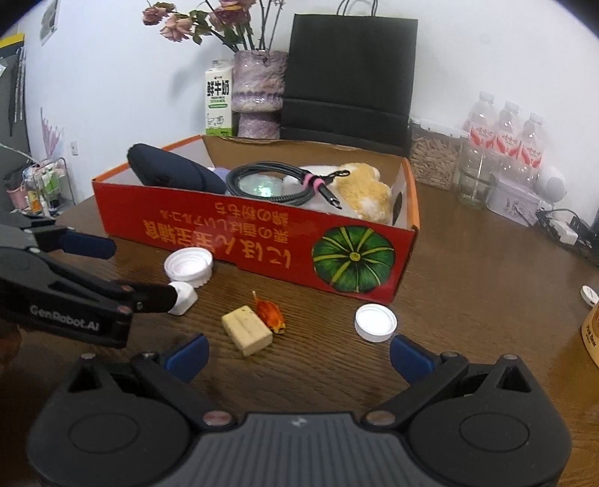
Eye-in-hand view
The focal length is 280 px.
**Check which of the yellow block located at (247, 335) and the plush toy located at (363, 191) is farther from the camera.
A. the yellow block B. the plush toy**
B.

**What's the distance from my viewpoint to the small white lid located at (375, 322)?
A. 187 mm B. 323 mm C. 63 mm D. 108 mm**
A.

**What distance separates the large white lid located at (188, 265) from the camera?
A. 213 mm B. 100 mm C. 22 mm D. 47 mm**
A.

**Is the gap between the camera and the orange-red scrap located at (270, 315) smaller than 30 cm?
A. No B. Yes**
B.

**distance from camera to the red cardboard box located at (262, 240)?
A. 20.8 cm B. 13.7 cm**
A.

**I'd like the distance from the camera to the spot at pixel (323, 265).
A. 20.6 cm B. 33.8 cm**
A.

